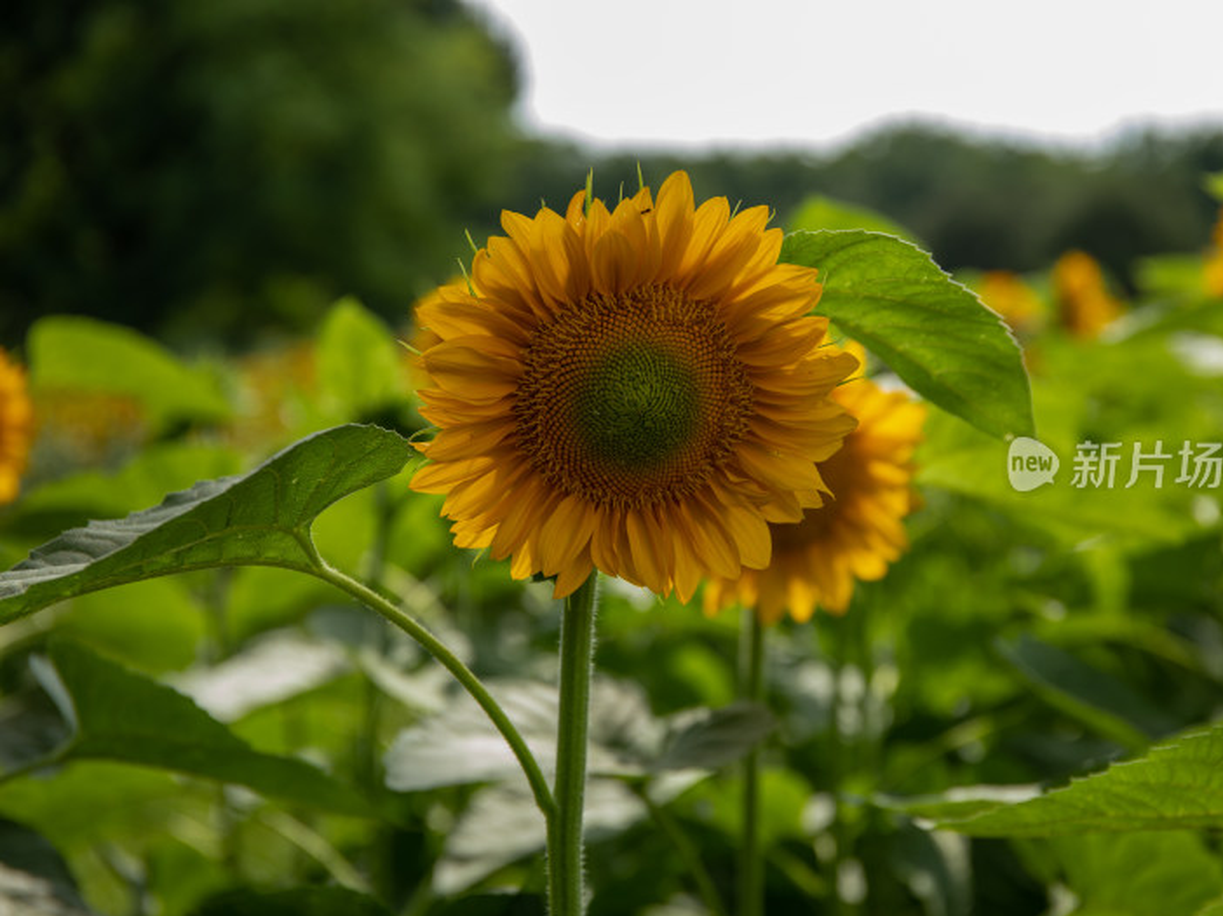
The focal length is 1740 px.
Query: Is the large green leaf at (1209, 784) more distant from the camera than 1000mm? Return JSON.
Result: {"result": false}
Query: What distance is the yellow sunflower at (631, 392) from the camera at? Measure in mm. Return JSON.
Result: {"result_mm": 645}
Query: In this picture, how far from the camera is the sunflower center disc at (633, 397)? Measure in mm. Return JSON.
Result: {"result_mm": 645}
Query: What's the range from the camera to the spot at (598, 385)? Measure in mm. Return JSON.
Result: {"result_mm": 643}
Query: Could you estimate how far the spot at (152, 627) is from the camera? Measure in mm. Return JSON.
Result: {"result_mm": 1090}
